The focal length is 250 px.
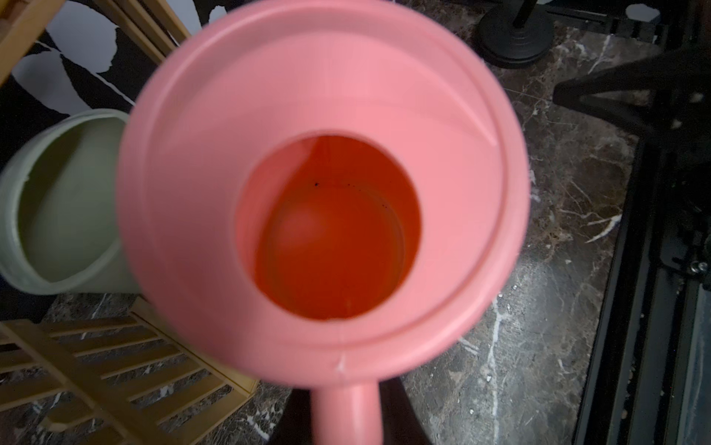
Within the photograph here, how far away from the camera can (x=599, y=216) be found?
321mm

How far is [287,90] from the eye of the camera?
0.06 meters

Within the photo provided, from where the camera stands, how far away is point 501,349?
298 millimetres

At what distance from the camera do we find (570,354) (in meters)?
0.29

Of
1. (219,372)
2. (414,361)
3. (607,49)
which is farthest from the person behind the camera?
(607,49)

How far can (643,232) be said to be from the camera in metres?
0.31

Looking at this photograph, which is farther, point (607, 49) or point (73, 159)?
point (607, 49)

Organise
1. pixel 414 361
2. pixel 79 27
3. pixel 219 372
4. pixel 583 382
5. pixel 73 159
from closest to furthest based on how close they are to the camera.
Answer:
pixel 414 361
pixel 219 372
pixel 73 159
pixel 583 382
pixel 79 27

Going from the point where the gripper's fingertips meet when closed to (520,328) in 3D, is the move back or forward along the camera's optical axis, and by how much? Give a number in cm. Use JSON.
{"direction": "forward", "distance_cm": 20.6}

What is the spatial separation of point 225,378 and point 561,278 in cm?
43.3

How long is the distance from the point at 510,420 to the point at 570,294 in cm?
31.4

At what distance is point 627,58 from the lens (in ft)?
1.21

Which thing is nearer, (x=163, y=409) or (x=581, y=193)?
(x=163, y=409)

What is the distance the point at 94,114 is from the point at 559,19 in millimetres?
621

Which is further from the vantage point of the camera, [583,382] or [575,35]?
[575,35]

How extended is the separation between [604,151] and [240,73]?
0.47m

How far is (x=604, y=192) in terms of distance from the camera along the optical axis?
1.074 ft

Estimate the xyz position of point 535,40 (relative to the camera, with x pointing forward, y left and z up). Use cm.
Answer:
(38.1, -28.6, 25.0)

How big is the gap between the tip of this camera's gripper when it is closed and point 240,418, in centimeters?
32.2

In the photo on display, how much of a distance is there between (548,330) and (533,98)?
0.31 m

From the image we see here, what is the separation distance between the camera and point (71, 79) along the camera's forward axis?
341mm

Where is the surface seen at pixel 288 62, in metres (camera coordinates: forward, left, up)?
(0.057, 0.014, 0.033)

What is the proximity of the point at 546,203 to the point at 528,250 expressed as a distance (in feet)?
0.22

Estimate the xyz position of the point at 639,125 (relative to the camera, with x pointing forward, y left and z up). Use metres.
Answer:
(0.146, -0.171, 0.049)

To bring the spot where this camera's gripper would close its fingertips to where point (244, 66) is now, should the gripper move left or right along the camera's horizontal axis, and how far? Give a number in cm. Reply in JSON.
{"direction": "left", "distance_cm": 2.4}

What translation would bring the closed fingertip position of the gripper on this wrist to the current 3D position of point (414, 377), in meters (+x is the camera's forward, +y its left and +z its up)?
(0.207, -0.079, -0.134)

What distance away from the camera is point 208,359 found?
12.83 inches
